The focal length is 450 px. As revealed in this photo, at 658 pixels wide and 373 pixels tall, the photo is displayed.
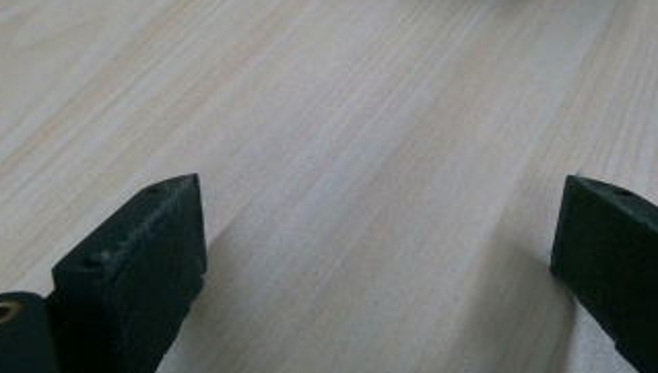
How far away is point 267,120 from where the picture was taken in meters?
0.12

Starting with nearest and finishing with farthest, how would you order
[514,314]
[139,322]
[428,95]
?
[139,322] → [514,314] → [428,95]

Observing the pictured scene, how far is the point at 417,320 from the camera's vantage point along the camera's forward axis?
98 millimetres

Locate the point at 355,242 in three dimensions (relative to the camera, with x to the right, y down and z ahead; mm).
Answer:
(6, 13, 107)

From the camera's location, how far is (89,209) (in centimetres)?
11.2

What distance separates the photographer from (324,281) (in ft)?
0.34

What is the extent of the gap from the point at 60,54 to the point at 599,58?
0.529 ft

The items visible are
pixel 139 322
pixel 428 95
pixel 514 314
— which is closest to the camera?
pixel 139 322

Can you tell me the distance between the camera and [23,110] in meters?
0.13

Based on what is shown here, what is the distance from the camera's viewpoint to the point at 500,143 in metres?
0.12

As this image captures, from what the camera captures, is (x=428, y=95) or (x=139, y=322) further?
(x=428, y=95)

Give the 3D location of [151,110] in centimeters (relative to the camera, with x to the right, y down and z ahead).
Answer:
(-4.9, -2.1, 12.5)

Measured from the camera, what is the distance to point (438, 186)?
11.3cm

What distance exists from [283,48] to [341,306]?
0.255 ft

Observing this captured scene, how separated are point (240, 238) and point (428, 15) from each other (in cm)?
9.0

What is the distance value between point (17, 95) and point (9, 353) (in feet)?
0.34

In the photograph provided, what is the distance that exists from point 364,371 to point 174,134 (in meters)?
0.08

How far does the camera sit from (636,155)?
0.12m

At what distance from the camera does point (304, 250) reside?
0.348 ft

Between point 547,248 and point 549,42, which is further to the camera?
point 549,42

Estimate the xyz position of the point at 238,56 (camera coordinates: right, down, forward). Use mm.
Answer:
(-27, -39, 133)

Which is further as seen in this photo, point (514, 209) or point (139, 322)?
point (514, 209)

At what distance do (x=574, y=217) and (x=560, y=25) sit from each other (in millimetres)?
82
